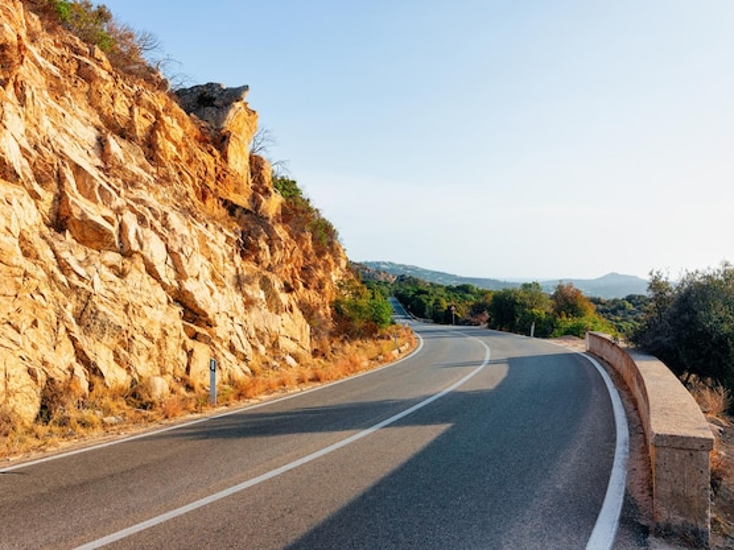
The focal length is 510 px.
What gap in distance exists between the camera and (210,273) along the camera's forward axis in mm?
15046

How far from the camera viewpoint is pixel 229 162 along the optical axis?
64.6 feet

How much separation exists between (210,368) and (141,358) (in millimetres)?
1483

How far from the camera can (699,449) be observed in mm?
4574

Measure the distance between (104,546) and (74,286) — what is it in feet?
24.4

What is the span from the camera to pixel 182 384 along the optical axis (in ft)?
37.9

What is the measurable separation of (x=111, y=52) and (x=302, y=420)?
15228mm

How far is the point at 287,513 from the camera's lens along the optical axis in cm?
486

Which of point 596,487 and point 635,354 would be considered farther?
point 635,354

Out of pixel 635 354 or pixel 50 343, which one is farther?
pixel 635 354

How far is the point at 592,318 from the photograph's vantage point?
40909mm

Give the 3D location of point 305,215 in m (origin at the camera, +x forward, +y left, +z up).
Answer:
(25.20, 3.05, 2.94)

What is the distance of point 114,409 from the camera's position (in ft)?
30.8

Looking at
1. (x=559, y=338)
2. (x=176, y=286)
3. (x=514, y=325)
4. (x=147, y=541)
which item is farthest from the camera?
(x=514, y=325)

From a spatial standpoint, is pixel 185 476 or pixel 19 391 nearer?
pixel 185 476

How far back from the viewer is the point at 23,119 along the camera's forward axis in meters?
11.2

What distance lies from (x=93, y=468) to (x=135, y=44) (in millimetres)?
17559

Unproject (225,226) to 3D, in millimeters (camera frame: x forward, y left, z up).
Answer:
(17624, 4926, 1692)

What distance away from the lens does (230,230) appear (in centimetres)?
1787

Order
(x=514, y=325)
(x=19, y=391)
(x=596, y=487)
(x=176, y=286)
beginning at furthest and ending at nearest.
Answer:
(x=514, y=325)
(x=176, y=286)
(x=19, y=391)
(x=596, y=487)

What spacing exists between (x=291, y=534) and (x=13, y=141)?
10.4m

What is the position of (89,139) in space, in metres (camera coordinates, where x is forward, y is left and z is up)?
(13.59, 7.44, 3.64)

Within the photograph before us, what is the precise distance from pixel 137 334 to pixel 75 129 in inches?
240
